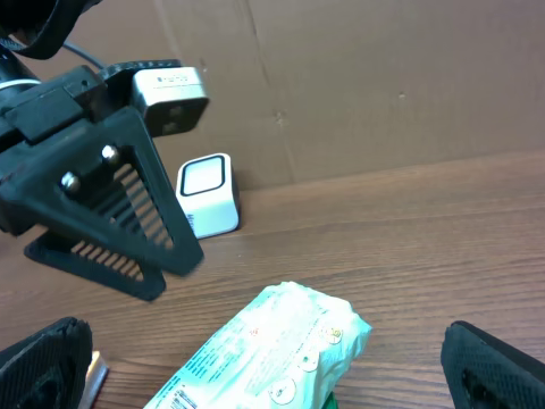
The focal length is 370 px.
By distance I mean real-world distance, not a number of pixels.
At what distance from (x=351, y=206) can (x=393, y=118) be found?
0.155 metres

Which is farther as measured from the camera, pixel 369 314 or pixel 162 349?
pixel 162 349

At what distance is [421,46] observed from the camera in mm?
507

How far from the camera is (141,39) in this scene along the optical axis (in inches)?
23.53

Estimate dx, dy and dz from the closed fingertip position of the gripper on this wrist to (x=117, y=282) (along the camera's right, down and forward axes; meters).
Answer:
(-0.083, 0.008, 0.105)

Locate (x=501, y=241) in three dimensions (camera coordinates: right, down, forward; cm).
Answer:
(23.8, 3.8, 38.3)

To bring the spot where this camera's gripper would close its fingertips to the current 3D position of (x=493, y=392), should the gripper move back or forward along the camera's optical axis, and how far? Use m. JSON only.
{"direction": "back", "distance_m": 0.019}

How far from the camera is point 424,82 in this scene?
52.9 cm

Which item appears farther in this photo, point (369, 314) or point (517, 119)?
point (517, 119)

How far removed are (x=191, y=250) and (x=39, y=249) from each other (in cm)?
9.5

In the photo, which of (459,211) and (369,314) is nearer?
(369,314)

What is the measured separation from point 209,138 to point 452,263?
1.457ft

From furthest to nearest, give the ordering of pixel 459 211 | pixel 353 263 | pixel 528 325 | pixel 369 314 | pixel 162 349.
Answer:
pixel 459 211
pixel 353 263
pixel 162 349
pixel 369 314
pixel 528 325

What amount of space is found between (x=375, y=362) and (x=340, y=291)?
0.093 metres

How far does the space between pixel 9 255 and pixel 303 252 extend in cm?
60.6

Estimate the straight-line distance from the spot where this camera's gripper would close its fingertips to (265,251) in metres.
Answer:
0.390

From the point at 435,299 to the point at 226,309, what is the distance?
0.690 ft

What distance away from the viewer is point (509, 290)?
32.5 centimetres

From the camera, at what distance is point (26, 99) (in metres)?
0.152

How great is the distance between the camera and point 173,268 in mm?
165

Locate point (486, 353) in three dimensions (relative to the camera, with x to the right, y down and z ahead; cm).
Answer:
(4.4, 3.1, 7.7)

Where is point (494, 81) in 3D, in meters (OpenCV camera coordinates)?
(0.306, -0.170, 0.506)

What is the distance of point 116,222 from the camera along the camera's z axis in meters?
0.159

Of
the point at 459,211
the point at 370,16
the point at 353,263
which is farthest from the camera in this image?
the point at 370,16

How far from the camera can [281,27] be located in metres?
0.539

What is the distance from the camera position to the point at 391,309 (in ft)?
1.115

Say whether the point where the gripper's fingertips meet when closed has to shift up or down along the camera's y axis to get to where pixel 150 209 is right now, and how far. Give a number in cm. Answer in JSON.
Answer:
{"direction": "up", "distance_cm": 3.2}
